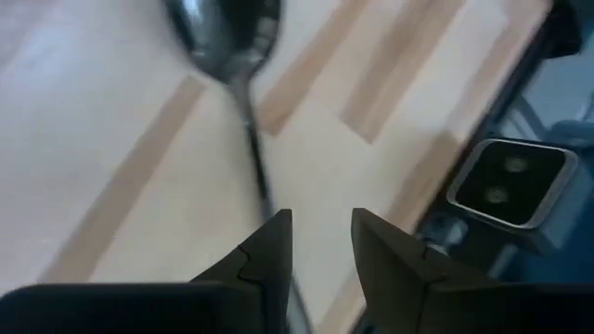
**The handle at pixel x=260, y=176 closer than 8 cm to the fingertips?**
Yes

